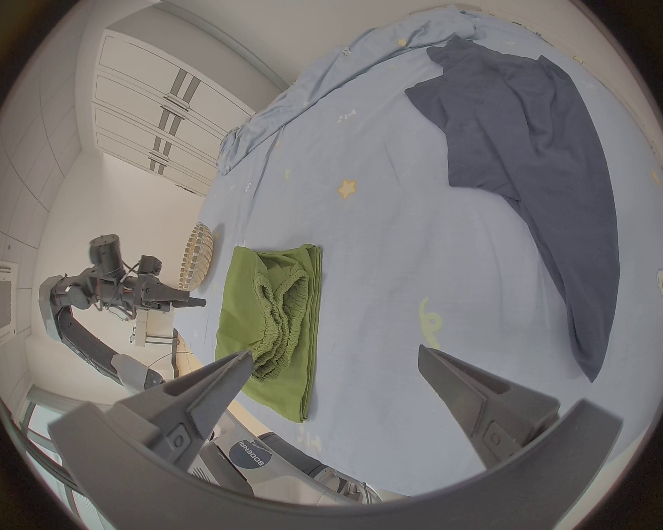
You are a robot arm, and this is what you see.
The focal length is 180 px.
| the spot at 261,270 farther than the spot at 339,386 by (cm) | 6.0 |
| d_depth(the spot at 232,338, the spot at 320,421) (cm) | 8.0 |
| camera-to-spot at 244,288 distance (cm) | 28.3 |
| the spot at 213,398 to the spot at 403,215 straight line (cm) | 24.0 |
| depth at the spot at 213,398 (cm) | 5.1 |
| the spot at 403,215 camera distance (cm) | 21.1 |
